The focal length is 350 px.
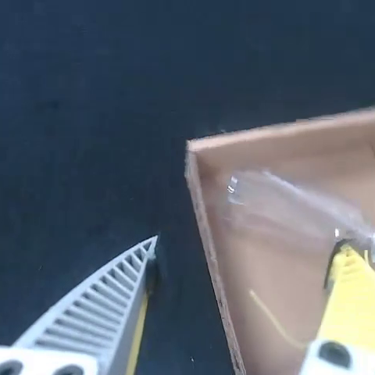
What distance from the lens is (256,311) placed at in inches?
9.59

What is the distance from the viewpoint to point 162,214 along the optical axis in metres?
0.262

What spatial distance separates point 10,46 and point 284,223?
268mm

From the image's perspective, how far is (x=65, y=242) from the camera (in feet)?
0.834

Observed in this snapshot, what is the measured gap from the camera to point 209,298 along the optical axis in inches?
9.63

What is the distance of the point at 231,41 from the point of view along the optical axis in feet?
1.035

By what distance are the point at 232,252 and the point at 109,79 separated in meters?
0.173

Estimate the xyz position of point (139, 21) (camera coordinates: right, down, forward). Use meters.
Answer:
(-0.042, -0.147, 0.314)

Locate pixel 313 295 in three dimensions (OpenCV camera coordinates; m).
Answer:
(0.088, 0.076, 0.246)

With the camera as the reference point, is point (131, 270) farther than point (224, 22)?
No

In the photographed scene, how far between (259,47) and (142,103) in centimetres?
11.9

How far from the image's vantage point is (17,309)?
0.787 ft

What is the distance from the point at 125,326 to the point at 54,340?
0.057 ft

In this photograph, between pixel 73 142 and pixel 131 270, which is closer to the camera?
pixel 131 270

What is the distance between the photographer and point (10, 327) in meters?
0.237

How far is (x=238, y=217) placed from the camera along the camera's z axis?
262 mm
